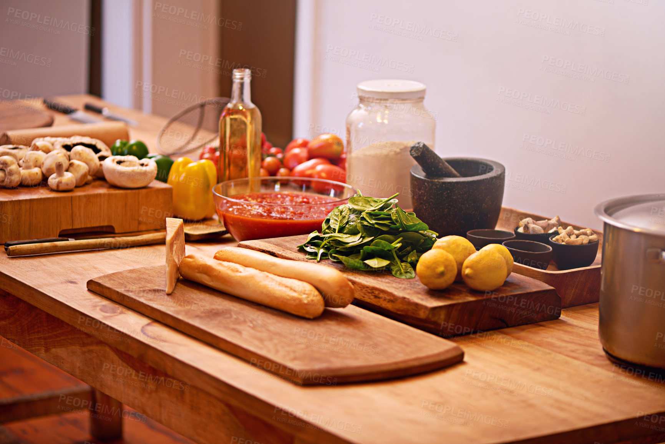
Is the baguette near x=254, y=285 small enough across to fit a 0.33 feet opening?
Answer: Yes
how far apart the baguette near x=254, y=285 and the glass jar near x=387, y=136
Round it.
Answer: Roughly 2 feet
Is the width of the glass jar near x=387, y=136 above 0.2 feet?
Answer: Yes
